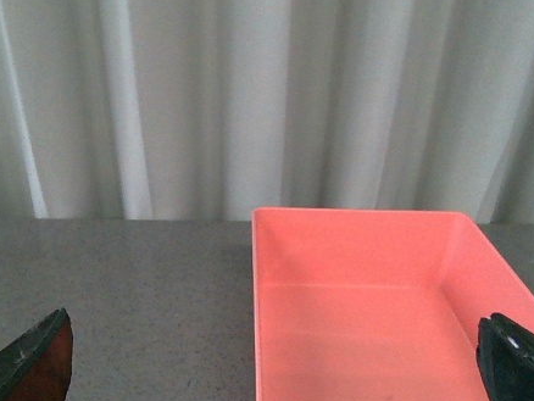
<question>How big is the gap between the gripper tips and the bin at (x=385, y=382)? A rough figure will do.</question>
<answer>The gap is 16in.</answer>
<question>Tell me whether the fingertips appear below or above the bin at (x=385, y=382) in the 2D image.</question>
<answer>In the 2D image, the fingertips are above the bin at (x=385, y=382).</answer>
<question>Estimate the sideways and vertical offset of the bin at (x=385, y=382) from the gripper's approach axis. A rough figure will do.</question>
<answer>Move 6in right and 12in down.</answer>
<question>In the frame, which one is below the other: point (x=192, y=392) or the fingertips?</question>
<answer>Point (x=192, y=392) appears below the fingertips in the frame.</answer>
